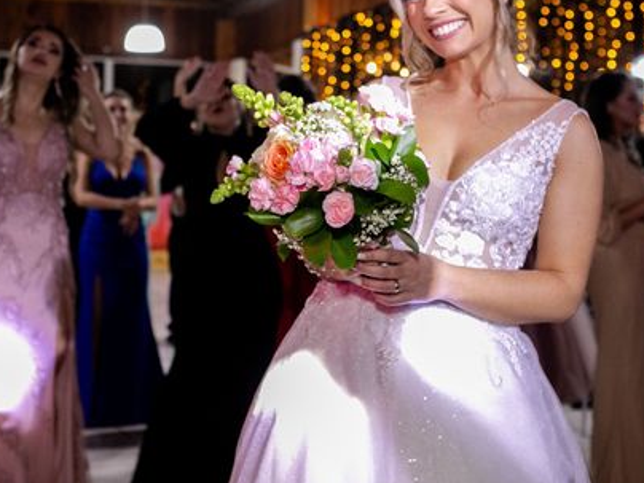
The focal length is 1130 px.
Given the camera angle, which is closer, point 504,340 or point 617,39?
point 504,340

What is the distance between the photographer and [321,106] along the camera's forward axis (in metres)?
1.69

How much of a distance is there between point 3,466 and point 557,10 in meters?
8.30

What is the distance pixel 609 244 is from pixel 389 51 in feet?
28.9

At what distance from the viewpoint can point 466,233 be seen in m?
1.80

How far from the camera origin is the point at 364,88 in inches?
68.0

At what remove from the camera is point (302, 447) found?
1.68m

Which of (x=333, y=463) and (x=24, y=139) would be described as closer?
(x=333, y=463)

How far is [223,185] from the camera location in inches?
65.7

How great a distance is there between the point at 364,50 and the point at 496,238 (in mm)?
11953

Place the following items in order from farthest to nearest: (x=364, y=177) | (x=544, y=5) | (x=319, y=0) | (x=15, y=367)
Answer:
(x=319, y=0) → (x=544, y=5) → (x=15, y=367) → (x=364, y=177)

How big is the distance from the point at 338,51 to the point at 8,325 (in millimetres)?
10523

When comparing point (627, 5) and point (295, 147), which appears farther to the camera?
point (627, 5)

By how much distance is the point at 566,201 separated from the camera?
182 centimetres

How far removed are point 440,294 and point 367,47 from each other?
12053mm

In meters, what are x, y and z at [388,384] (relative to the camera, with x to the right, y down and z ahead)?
(0.10, 0.21, 1.71)

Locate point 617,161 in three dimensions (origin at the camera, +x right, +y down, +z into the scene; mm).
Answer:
(1204, -326, 4639)

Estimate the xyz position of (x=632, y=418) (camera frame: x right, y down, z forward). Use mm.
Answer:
(1230, 701, 4568)

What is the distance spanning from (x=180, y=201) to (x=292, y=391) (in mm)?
3385

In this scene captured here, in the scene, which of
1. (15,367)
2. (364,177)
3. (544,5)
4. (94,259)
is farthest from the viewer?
(544,5)

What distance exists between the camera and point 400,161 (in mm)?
1610

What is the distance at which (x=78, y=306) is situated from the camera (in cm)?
577

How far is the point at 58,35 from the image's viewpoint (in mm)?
4169
